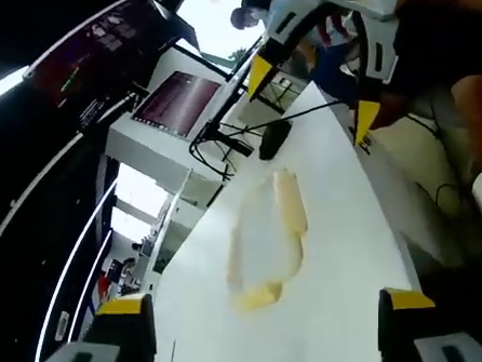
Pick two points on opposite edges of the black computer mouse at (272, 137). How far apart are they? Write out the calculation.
True size: about 8.6 cm
Edge pixels: (262, 159), (281, 121)
Size in the image = sqrt((281 - 262)^2 + (159 - 121)^2) = 42 px
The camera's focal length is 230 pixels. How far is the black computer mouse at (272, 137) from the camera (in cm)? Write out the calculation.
Distance from the camera = focal length * true size / size in the image = 230 * 8.6 / 42 = 47.1 cm
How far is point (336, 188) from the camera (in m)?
0.238
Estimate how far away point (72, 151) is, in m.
2.772
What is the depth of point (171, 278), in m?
0.850
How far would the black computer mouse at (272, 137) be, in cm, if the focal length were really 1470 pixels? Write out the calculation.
Distance from the camera = focal length * true size / size in the image = 1470 * 8.6 / 42 = 301.0 cm
